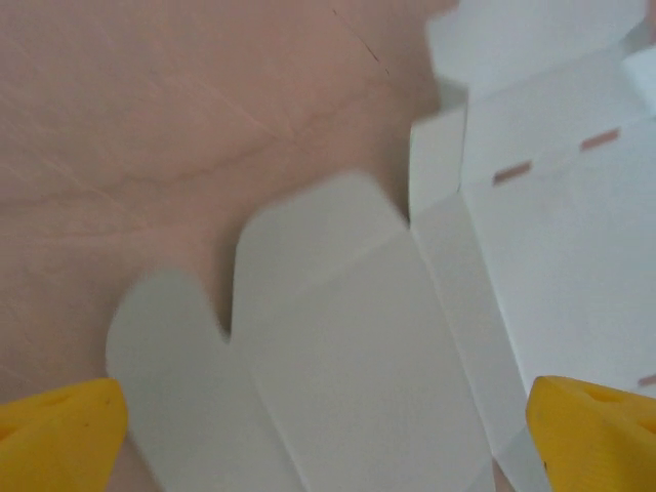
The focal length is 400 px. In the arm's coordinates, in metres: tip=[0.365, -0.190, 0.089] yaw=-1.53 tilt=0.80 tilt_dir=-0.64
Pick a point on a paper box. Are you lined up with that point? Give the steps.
Paper box: pixel (391, 343)
Going straight down, the gripper lands at: (223, 363)
Gap right in the image ~ 0.082 m
Gap up in the image ~ 0.002 m
Image right, in the arm's axes = (cos(yaw), sin(yaw)) = (cos(-1.53), sin(-1.53)) = (0.041, -0.999)
Image up, in the arm's axes = (-sin(yaw), cos(yaw)) = (0.999, 0.041)
Move = gap right * image right + gap up * image up = 0.082 * (0.041, -0.999) + 0.002 * (0.999, 0.041) = (0.005, -0.082) m
Goal = tip + move = (0.365, -0.190) + (0.005, -0.082) = (0.370, -0.272) m
Length of the move = sqrt(0.005**2 + (-0.082)**2) = 0.082 m
Lined up (within 0.02 m)? 0.082 >= 0.02, so no
